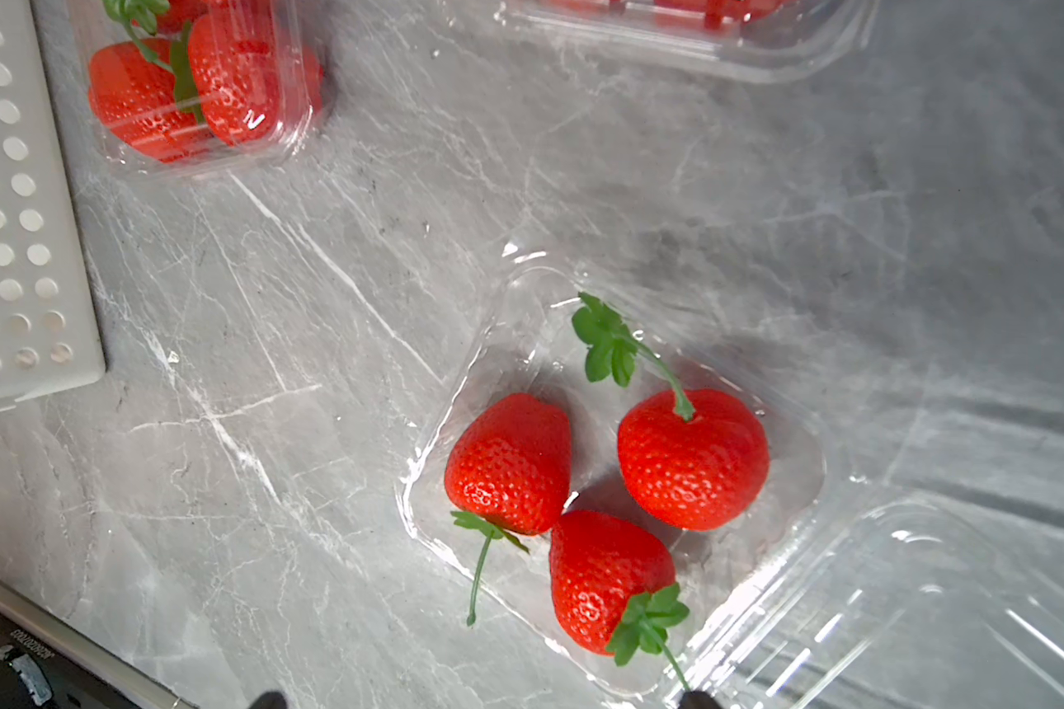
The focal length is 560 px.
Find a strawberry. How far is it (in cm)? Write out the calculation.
Position in the image: (508, 471)
Opposite edges: (448, 463), (535, 534)
Size in pixels = √((535 − 448)² + (534 − 463)²) = 112 px
Actual size ≈ 3.5 cm
Distance = focal length × actual size / size in pixels = 560 × 3.5 / 112 = 17.5 cm
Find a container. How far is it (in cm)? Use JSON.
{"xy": [739, 0], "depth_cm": 11.8}
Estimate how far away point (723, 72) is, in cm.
15.2
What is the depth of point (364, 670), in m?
0.26
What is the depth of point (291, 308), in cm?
23.3
